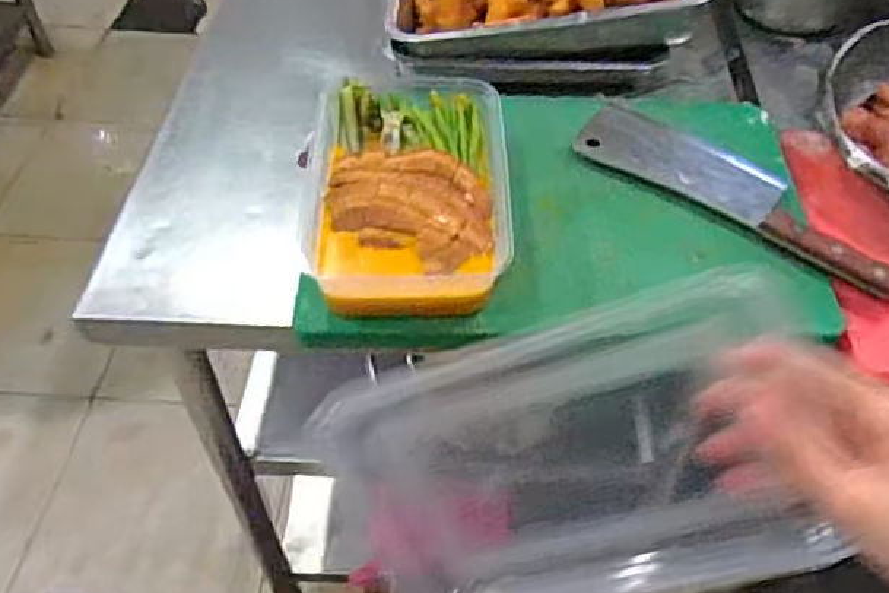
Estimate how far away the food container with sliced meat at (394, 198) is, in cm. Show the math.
Endpoints: (406, 79), (406, 317)
True size ≈ 20.1 cm
Size in the image = 317 - 79 = 238 px
Focal length ≈ 820 px
Distance from the camera = focal length * true size / size in the image = 820 * 20.1 / 238 = 69.3 cm
